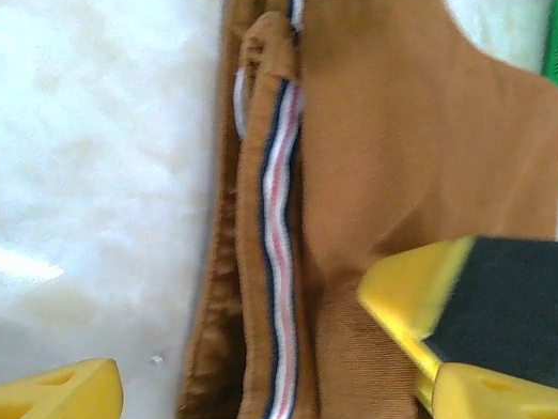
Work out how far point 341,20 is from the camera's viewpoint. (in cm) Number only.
17.2
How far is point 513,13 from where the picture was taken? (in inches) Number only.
18.5
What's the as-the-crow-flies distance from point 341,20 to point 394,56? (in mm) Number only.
26
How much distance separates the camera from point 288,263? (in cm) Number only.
16.6
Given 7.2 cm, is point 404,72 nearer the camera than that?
No.
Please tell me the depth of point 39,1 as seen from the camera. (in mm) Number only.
138
